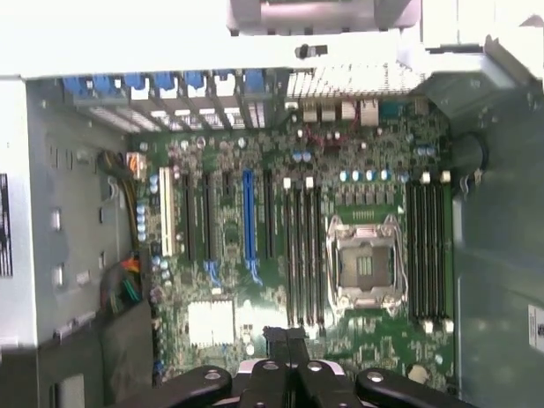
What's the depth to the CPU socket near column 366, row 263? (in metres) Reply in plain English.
In this image, the depth of the CPU socket near column 366, row 263 is roughly 0.353 metres.
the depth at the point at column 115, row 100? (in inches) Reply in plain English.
The point at column 115, row 100 lies at roughly 9.7 inches from the camera.
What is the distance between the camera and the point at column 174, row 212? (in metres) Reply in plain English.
Along the camera's viewing axis, the point at column 174, row 212 is 0.351 metres out.
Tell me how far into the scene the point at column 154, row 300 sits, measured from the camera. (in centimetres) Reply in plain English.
The point at column 154, row 300 lies at roughly 34.8 centimetres from the camera.
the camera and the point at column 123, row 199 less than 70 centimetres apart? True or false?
True.
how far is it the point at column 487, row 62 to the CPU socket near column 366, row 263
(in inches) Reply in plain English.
Going straight from the point at column 487, row 62 to the CPU socket near column 366, row 263 covers 8.0 inches.
